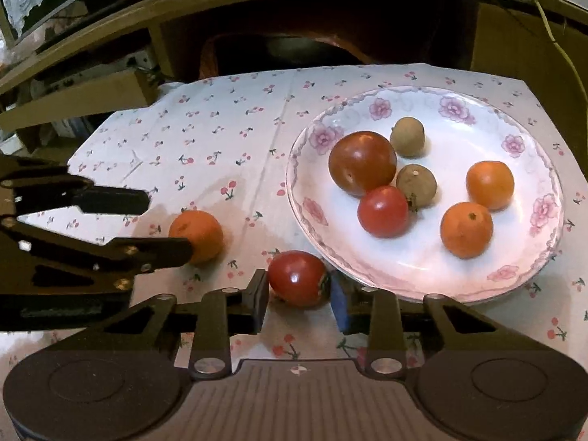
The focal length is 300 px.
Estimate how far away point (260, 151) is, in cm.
25.4
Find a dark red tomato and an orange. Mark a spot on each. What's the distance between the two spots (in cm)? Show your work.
Dark red tomato: pixel (362, 161), depth ≈ 17.3 cm
Orange: pixel (199, 235), depth ≈ 17.5 cm
Gap in the image plane ≈ 10.7 cm
Depth gap = 17.5 - 17.3 = 0.2 cm
Straight-line distance = sqrt(gap in the image plane^2 + depth gap^2) = sqrt(10.7^2 + 0.2^2) = 10.7 cm
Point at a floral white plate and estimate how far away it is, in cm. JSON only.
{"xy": [522, 263], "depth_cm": 12.4}
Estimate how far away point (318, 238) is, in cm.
14.4
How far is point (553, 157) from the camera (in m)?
0.19
